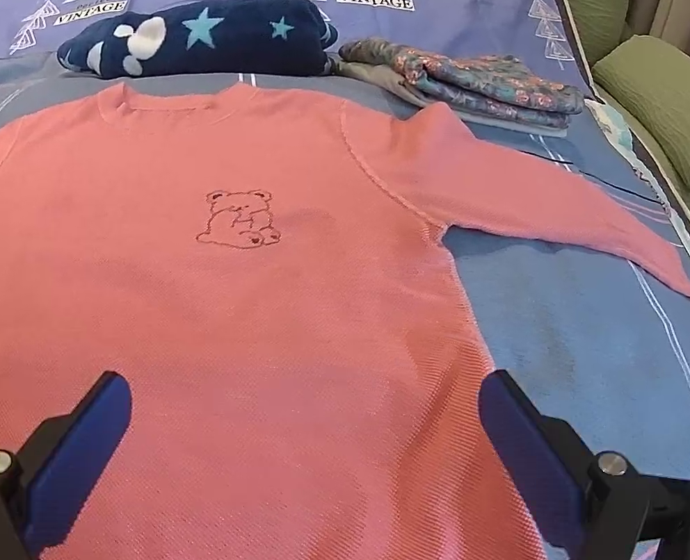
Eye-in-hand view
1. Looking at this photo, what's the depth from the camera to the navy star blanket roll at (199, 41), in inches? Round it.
The camera is 16 in from the navy star blanket roll at (199, 41).
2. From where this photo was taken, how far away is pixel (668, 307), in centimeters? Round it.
Around 30 cm.
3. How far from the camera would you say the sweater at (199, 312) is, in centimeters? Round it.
21 cm from the camera.
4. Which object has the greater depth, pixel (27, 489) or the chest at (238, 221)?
The chest at (238, 221).
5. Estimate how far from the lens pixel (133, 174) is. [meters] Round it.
About 0.27 m.
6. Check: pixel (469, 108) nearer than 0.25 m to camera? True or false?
False.
